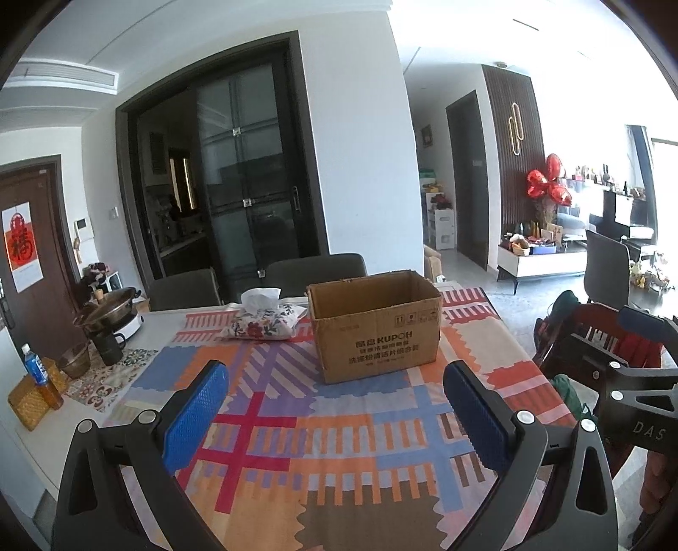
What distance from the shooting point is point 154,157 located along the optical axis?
2.087 m

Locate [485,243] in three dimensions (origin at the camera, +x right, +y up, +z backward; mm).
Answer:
(1770, 531, -2694)

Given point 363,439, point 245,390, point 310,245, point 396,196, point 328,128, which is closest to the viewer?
point 363,439

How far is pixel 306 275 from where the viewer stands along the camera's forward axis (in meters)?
0.920

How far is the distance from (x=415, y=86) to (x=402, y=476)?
3710 millimetres

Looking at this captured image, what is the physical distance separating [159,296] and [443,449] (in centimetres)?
119.5

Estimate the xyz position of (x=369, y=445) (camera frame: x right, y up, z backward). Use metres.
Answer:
(0.050, -0.235, -0.338)

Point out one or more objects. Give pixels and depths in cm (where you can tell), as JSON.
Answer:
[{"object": "woven basket", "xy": [30, 399]}, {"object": "floral tissue pouch", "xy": [265, 320], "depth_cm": 63.9}, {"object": "patterned tablecloth", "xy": [339, 445], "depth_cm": 34.5}, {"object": "dark mug", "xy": [108, 346]}, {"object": "blue-labelled bottle", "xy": [40, 375]}, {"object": "open brown cardboard box", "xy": [375, 324], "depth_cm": 42.9}]

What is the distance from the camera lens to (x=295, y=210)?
159.9 centimetres

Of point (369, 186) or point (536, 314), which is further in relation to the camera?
point (536, 314)

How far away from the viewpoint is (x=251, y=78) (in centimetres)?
125.0

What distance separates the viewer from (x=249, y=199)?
159.4 cm

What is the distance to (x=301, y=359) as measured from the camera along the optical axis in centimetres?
56.0

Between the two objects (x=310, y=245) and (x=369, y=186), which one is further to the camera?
(x=310, y=245)

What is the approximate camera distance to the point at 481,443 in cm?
6.9

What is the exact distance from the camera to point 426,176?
3.792 m

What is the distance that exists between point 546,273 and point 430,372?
2.424 metres

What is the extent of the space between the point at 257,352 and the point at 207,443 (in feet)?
0.910
